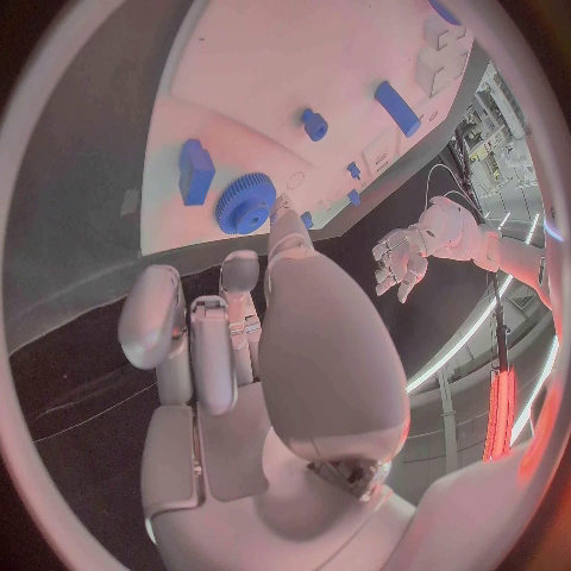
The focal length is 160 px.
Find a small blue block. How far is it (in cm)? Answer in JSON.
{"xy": [195, 170], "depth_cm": 6.1}
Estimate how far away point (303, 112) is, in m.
0.080
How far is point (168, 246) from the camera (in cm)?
13.3
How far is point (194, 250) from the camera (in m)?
0.172
